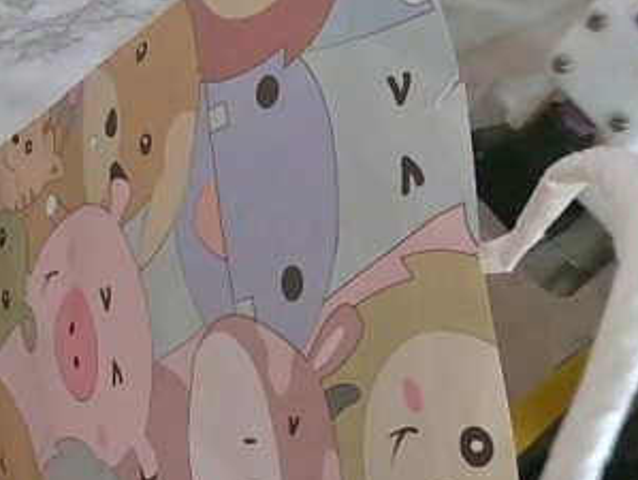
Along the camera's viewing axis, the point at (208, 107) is seventeen centimetres out.
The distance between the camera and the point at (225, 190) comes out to seventeen centimetres.
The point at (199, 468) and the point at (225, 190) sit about six centimetres from each other.
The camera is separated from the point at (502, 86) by fifteen centimetres.
